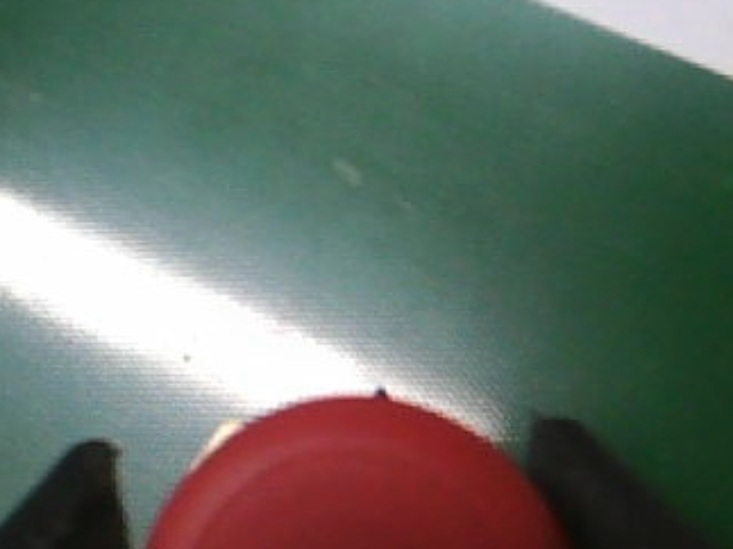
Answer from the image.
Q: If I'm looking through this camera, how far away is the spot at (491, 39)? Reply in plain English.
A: That's 181 mm.
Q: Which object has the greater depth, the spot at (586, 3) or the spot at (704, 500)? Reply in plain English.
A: The spot at (586, 3) is farther.
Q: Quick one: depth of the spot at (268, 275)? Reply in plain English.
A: It's roughly 177 mm from the lens.
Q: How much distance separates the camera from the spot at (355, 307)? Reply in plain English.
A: It's 175 mm away.
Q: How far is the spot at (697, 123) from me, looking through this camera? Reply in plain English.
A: Its depth is about 176 mm.
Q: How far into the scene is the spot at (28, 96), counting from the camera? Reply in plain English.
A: Approximately 186 mm.
